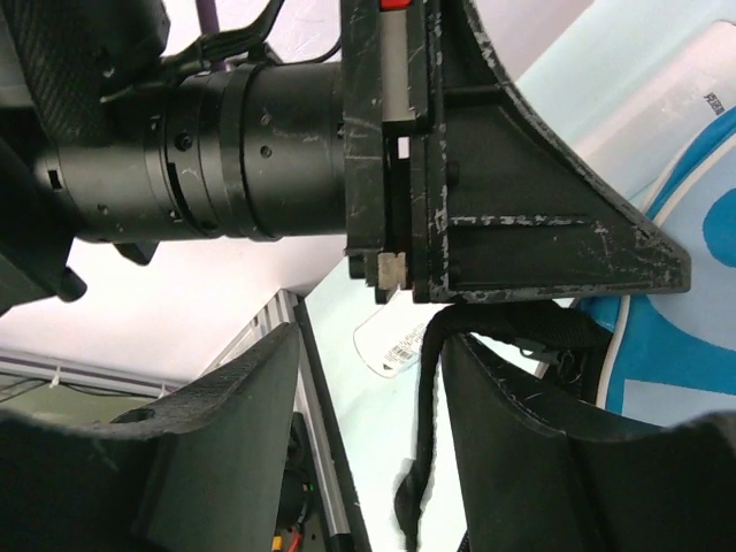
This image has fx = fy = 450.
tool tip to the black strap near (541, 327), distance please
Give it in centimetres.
5.8
